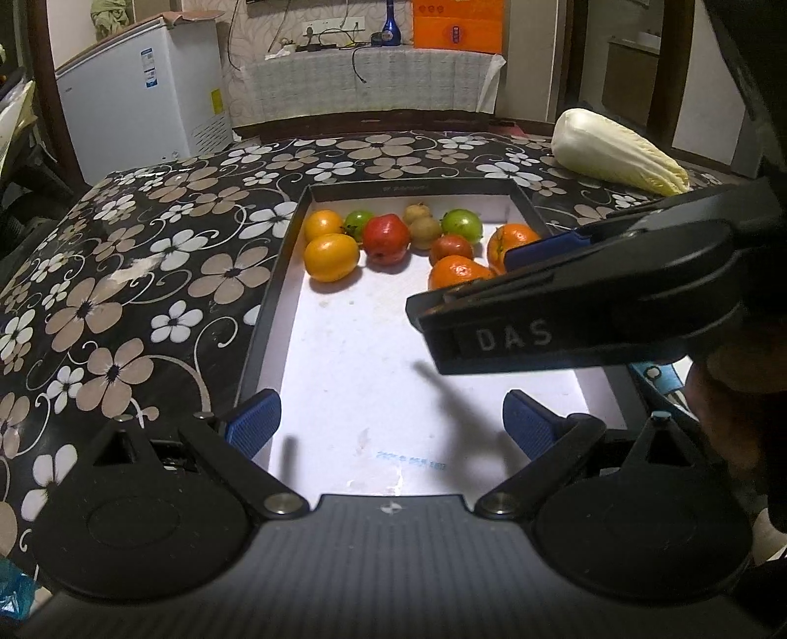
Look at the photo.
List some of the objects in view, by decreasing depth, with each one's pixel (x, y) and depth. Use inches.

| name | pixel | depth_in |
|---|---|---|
| white power strip | [353, 24] | 61.6 |
| blue bottle | [391, 34] | 58.8 |
| orange box | [485, 36] | 50.8 |
| white chest freezer | [153, 92] | 47.9 |
| brown fruit | [412, 212] | 11.3 |
| green fruit | [354, 224] | 10.8 |
| brown fruit | [424, 231] | 10.6 |
| green fruit | [465, 223] | 10.4 |
| orange fruit | [321, 222] | 10.4 |
| orange fruit | [330, 257] | 9.4 |
| brown fruit | [445, 246] | 9.3 |
| orange fruit | [507, 237] | 9.2 |
| orange fruit | [451, 270] | 8.0 |
| white tray | [367, 409] | 7.2 |

